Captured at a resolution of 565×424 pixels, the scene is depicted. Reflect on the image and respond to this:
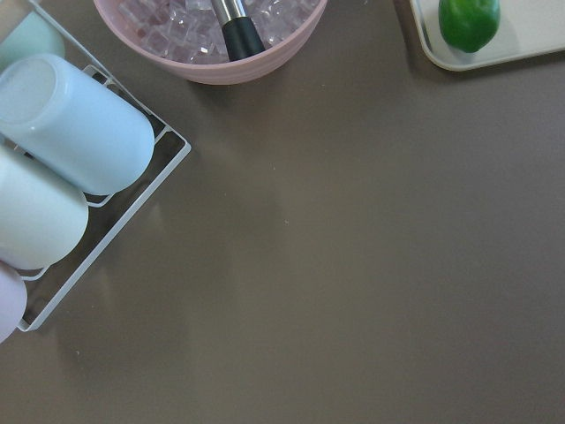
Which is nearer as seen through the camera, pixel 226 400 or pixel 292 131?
pixel 226 400

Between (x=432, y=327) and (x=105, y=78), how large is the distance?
38.4cm

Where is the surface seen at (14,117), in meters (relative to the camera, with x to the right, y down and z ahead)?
(-0.155, -0.056, 0.235)

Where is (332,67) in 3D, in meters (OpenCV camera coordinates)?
(0.048, -0.142, 0.397)

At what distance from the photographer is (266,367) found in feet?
1.180

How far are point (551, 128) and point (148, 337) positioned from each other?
0.414 m

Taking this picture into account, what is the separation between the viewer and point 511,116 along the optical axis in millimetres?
380

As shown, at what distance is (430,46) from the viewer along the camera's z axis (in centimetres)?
39.1

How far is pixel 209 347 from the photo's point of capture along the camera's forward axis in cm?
36.5

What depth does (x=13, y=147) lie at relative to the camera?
0.262 m

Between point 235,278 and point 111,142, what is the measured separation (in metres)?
0.163

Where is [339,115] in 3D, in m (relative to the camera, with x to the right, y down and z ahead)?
(0.054, -0.094, 0.389)

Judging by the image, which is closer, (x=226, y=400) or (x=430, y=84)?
(x=226, y=400)

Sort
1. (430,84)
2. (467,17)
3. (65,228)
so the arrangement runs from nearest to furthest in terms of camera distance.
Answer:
(65,228)
(467,17)
(430,84)

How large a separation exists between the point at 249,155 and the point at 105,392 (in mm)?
250

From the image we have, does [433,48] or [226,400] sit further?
[433,48]

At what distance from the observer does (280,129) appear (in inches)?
15.39

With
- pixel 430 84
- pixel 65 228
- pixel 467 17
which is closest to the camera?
pixel 65 228

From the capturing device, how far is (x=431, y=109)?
0.385 meters

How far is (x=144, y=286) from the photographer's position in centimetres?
37.7

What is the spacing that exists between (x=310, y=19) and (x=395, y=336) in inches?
10.54

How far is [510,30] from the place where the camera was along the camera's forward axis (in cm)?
39.0

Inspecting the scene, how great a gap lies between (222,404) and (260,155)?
0.225 metres
